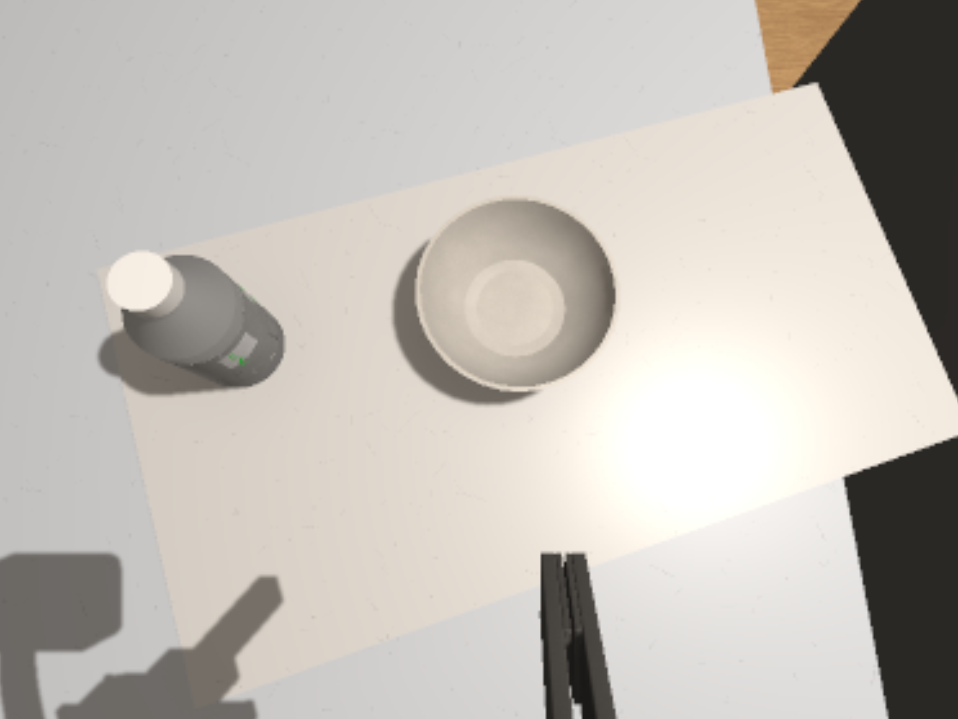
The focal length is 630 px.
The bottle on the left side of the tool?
yes
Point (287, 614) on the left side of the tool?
yes
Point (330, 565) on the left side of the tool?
yes
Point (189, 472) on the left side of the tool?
yes
